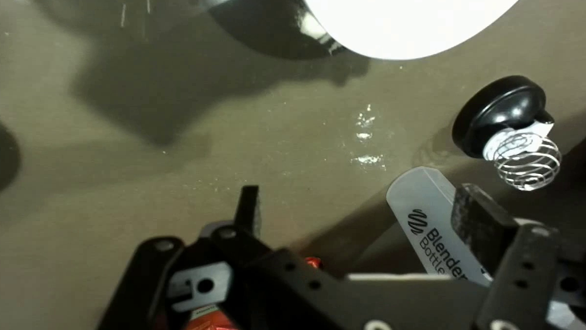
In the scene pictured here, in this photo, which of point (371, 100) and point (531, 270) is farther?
point (371, 100)

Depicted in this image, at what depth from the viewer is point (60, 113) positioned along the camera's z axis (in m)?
0.249

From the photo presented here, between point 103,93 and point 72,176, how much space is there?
0.272ft

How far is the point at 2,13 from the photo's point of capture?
0.659ft

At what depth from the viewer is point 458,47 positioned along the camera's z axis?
31.7 centimetres

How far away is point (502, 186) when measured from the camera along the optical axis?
19.96 inches

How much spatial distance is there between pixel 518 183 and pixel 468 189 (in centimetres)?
23.4

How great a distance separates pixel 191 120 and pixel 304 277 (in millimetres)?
222

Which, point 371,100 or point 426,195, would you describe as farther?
point 426,195

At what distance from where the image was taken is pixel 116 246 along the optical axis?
0.356 meters

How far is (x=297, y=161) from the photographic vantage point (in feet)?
1.157

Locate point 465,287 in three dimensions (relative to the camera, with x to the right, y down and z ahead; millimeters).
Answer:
(45, 32, 94)

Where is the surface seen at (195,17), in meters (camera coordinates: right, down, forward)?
(-0.064, -0.096, 0.233)

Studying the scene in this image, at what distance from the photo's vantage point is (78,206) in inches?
12.18

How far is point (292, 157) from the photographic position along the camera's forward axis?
34.7 centimetres

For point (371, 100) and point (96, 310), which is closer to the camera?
point (371, 100)

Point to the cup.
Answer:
(428, 220)

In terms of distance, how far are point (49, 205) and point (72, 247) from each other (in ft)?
0.199
